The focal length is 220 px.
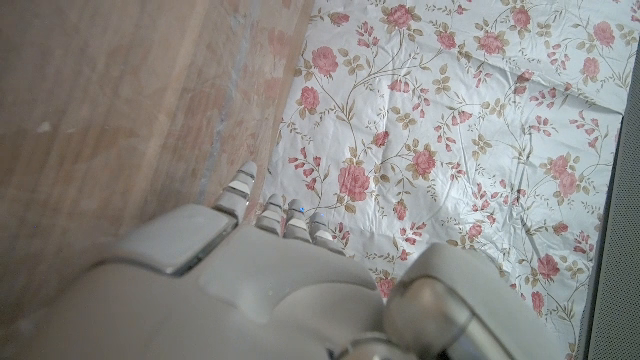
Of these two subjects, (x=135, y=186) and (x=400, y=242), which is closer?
(x=135, y=186)

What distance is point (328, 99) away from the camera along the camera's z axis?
54.1 cm

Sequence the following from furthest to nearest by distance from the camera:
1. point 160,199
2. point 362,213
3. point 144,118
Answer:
point 362,213, point 160,199, point 144,118

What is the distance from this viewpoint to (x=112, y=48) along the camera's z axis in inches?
4.19

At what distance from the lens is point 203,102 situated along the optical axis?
191 millimetres

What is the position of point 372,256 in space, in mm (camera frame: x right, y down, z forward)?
(119, 155, 545)

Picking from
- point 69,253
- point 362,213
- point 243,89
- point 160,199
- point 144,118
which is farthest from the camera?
point 362,213

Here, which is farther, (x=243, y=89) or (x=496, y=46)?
(x=496, y=46)

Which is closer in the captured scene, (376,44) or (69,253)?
(69,253)

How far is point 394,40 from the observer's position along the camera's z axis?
0.547 meters

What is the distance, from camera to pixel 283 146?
1.739ft

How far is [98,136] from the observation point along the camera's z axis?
0.111 meters

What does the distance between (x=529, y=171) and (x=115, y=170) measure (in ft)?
2.574

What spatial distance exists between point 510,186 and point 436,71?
330 millimetres

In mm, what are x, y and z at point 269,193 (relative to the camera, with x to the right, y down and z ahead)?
(-129, 12, 526)

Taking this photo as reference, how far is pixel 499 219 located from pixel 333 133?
46.5cm

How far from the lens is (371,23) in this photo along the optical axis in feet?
1.780

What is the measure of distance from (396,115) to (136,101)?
54.1cm

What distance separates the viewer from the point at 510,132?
0.576m

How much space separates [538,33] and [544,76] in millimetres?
105

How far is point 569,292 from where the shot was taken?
0.579m

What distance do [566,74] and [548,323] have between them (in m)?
0.601

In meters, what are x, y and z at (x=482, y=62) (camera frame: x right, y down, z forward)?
(0.401, -0.293, 0.561)
